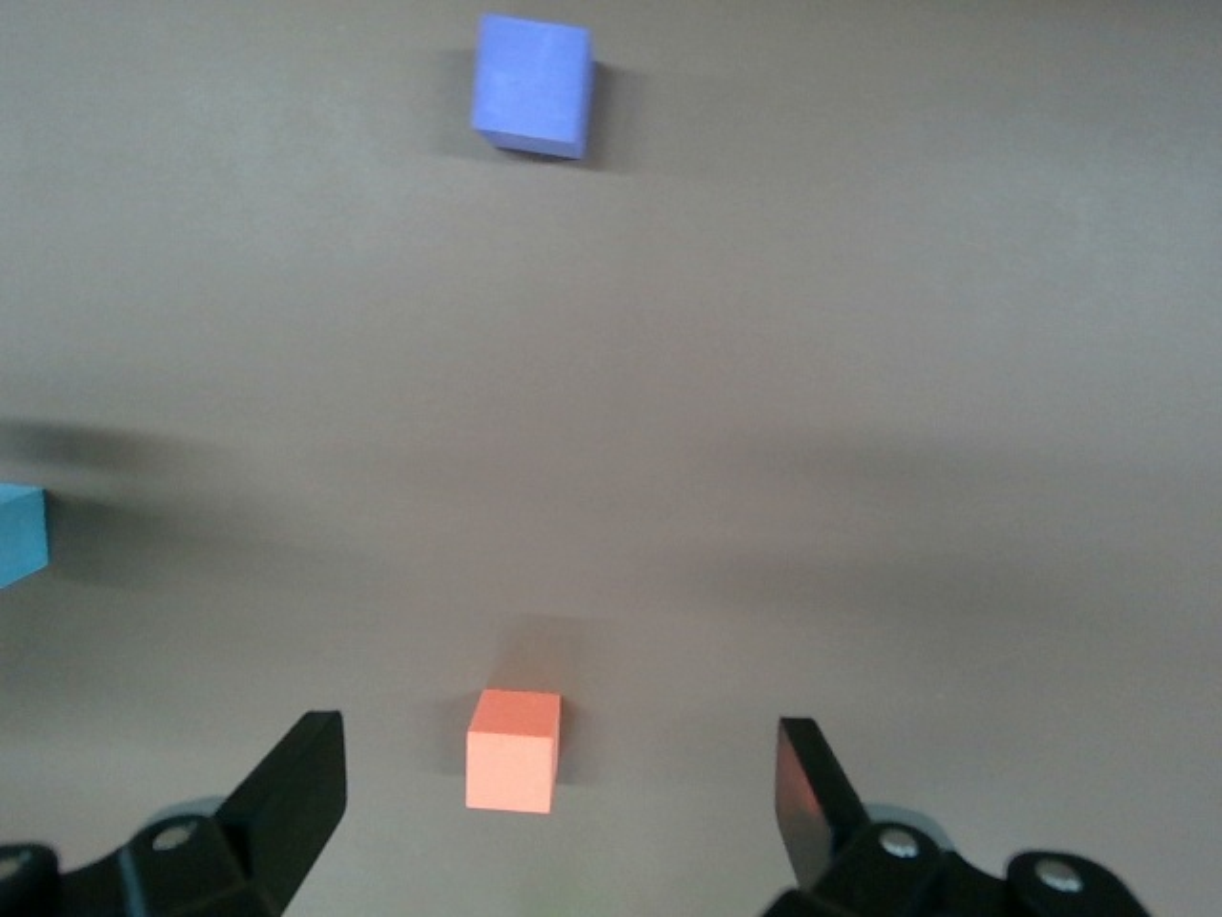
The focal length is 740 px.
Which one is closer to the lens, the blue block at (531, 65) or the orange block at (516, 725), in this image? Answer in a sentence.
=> Between the orange block at (516, 725) and the blue block at (531, 65), the nearer to the camera turns out to be the blue block.
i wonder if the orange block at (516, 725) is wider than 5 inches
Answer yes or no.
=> no
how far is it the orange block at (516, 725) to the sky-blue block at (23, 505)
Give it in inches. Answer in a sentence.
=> A straight line from the orange block at (516, 725) to the sky-blue block at (23, 505) would be 15.1 inches long.
